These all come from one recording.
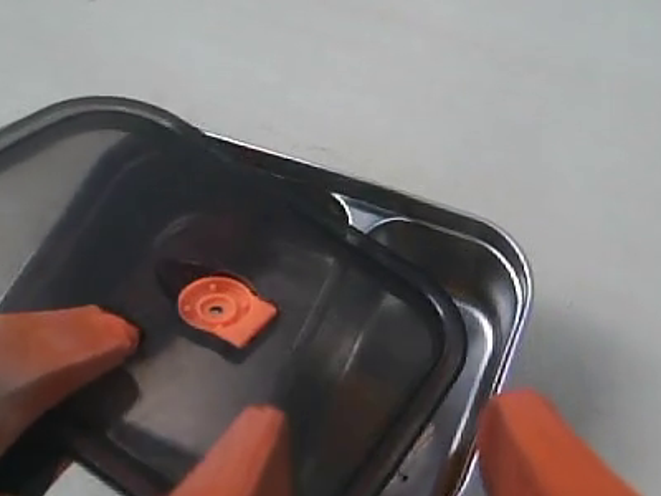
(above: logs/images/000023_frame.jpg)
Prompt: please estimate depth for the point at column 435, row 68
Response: 0.516 m

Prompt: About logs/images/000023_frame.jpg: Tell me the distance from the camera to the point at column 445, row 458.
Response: 0.381 m

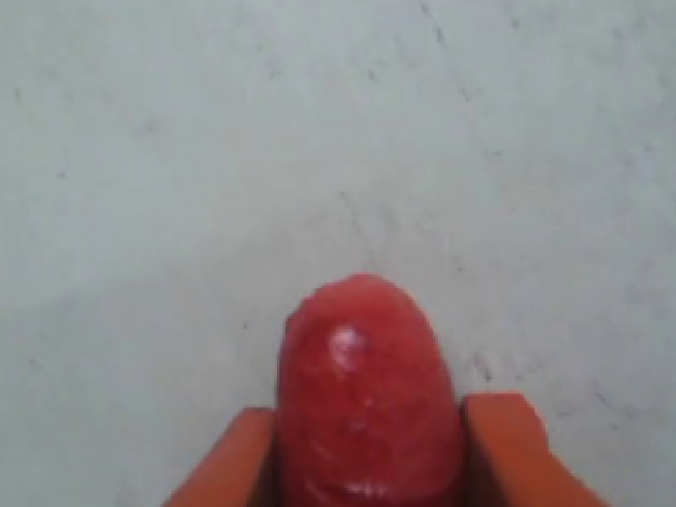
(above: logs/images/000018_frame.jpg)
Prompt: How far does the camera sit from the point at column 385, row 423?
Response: 0.098 m

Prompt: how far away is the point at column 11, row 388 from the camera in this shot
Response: 0.134 m

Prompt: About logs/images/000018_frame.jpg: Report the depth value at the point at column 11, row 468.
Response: 0.136 m

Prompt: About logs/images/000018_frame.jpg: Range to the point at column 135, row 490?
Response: 0.133 m

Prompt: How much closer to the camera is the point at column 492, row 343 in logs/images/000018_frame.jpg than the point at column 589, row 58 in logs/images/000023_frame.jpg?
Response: 0.384 m

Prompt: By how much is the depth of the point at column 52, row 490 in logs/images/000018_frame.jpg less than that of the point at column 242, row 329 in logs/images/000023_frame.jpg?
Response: 0.163 m

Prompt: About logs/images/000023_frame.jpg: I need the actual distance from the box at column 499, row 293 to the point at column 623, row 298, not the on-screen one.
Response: 0.084 m

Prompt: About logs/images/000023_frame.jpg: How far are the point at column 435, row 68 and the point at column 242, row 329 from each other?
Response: 0.280 m

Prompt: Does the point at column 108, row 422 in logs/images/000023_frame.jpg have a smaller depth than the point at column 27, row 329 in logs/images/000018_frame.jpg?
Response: no

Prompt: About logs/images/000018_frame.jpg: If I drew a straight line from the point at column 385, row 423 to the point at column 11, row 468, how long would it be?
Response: 0.074 m

